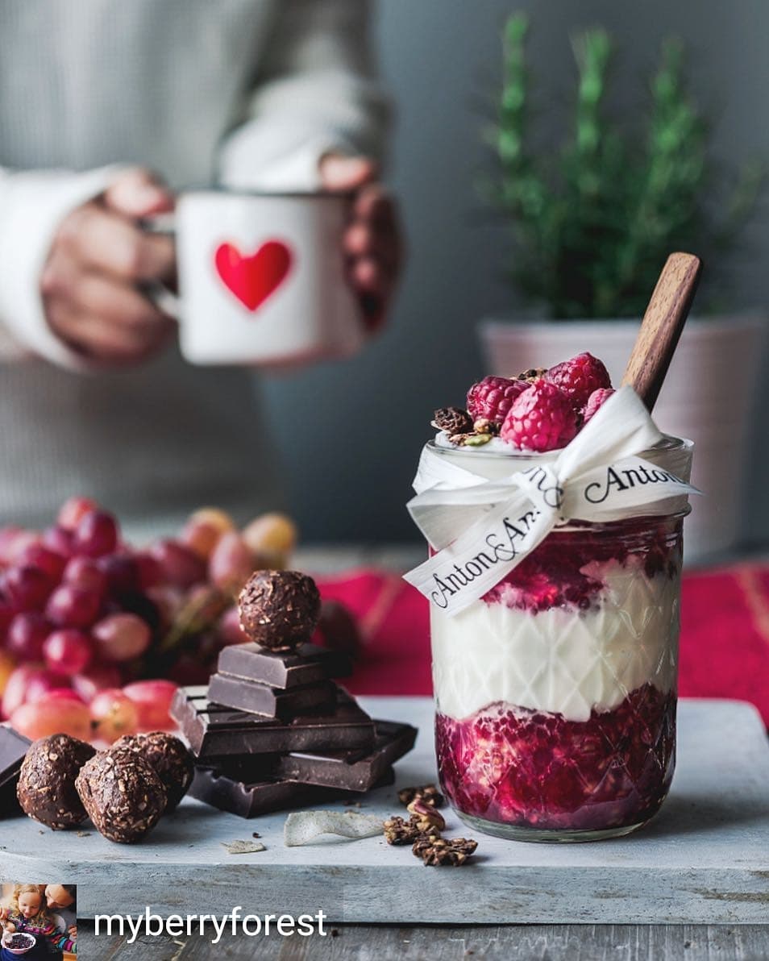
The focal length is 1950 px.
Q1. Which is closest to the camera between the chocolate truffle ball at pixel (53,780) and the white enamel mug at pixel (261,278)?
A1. The chocolate truffle ball.

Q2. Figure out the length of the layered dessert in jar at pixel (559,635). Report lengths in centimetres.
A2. 13.6 cm.

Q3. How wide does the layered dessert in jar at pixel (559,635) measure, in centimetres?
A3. 7.1 cm.

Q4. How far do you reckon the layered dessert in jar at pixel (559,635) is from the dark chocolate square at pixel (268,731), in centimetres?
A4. 9.7 cm.

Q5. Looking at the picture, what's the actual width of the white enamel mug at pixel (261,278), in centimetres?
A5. 9.6 cm.

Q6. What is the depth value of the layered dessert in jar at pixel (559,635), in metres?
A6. 0.556 m.

